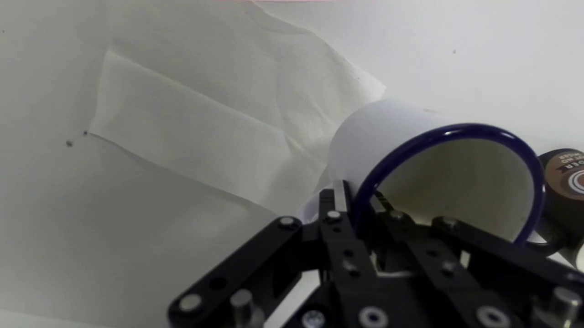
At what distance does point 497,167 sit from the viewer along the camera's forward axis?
17.1cm

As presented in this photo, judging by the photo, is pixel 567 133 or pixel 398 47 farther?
pixel 567 133

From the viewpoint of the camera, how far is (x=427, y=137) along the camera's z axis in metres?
0.133

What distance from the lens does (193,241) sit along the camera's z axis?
1.106 feet

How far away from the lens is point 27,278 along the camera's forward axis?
1.123 ft

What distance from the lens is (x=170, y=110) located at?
0.258m

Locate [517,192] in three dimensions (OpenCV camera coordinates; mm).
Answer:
(120, 15, 162)

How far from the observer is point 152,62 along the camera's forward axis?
0.237 metres

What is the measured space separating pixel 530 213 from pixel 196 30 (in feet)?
0.776

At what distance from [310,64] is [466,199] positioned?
0.486ft

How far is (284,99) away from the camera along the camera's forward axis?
26.2 centimetres

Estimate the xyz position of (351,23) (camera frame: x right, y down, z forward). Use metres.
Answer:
(0.049, -0.106, 0.236)

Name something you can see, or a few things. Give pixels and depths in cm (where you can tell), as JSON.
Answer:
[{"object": "handle", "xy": [310, 210]}, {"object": "dark printed mug", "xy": [568, 177], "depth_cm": 28.7}, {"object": "white mug", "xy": [387, 132], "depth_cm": 15.4}]

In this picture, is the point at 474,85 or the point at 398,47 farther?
the point at 474,85

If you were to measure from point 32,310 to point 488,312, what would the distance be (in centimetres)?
47.9

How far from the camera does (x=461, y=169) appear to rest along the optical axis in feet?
0.647

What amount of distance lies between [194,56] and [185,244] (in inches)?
7.94
